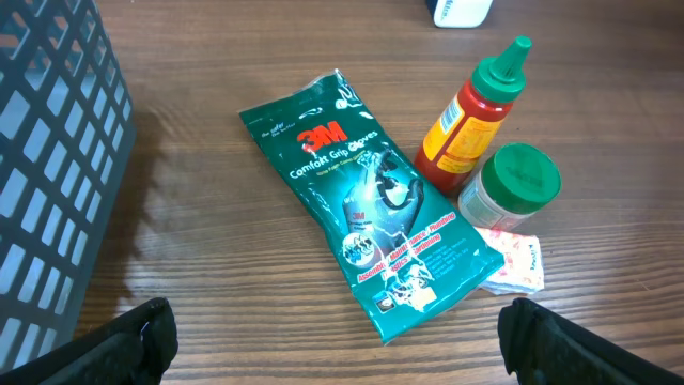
What width must the gripper clear to close on the small jar at (516,183) (cm)? Digits only.
Answer: 6.2
How far would I have to move to get from the small jar at (516,183) to the packet at (414,256) in a straight line (cm)? Digits only.
Answer: 11.2
how long is the small jar at (516,183) actually, not in the image
In cm, please. Digits only.
Answer: 9.3
